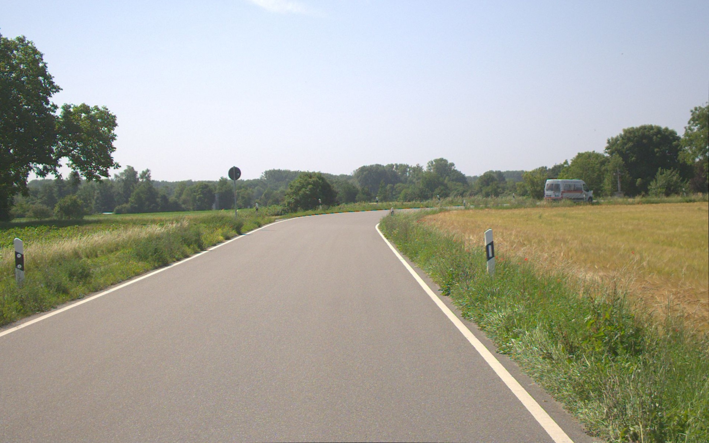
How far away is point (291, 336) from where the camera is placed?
14.1 metres

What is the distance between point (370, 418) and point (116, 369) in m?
3.69

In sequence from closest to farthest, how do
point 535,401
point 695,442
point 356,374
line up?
point 695,442 < point 535,401 < point 356,374

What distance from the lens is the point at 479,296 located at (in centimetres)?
1576

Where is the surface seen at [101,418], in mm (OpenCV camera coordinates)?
(-1782, 1423, 8993)

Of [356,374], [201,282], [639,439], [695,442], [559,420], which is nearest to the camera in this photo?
[695,442]

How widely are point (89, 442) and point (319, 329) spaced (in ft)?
23.0

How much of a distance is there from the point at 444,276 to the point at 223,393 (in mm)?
14130

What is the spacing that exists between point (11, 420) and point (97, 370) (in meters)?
2.64

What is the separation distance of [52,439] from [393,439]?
7.26 feet

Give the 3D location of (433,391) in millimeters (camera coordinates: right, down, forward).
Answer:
(654, 1393, 10194)

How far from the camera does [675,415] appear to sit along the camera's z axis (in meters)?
7.74

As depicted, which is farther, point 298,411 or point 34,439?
point 298,411

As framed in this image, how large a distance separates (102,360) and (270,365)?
1.73 meters

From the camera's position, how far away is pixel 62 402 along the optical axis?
32.1 ft

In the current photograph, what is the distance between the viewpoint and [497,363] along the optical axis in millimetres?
11949

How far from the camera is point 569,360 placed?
1027cm

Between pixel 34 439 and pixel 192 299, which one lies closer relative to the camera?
pixel 34 439

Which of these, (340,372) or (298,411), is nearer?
(298,411)

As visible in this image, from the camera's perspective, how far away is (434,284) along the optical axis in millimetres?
22756

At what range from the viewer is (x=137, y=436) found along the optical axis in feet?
27.3

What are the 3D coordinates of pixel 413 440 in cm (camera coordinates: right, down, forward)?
(40, 142, 811)

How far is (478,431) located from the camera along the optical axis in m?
8.46
